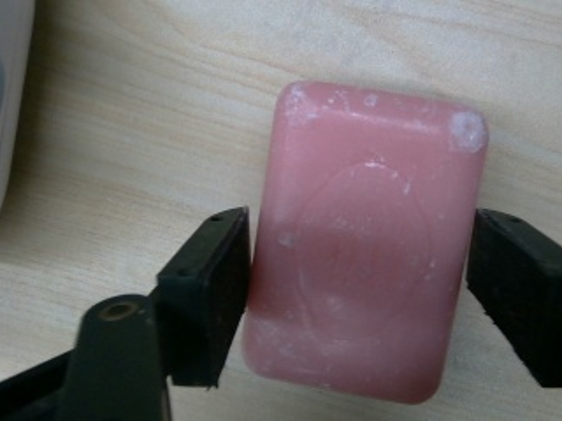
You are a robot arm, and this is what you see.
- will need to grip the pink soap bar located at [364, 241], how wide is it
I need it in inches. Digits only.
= 1.8
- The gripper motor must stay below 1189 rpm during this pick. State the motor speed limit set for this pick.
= 1189 rpm
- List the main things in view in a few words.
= pink soap bar, black gripper fingers, wood-look surface, part of a white object
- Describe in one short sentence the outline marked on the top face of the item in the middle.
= A faint oval outline is pressed into its face.
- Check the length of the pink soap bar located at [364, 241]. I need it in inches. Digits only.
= 2.6
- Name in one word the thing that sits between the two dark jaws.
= soap
